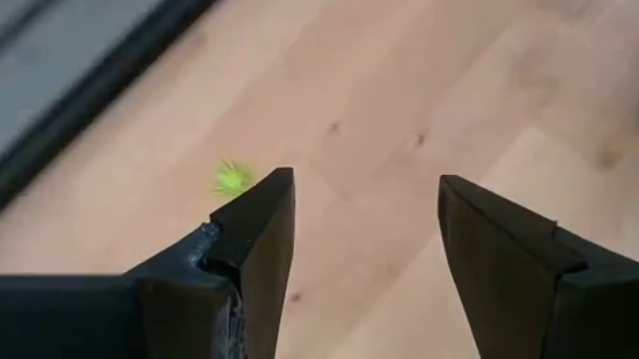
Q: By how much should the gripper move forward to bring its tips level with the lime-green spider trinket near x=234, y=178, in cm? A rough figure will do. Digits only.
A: 14
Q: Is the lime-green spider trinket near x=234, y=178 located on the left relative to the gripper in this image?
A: Yep
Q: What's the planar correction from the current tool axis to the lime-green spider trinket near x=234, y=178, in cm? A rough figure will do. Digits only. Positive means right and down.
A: [-7, 7]
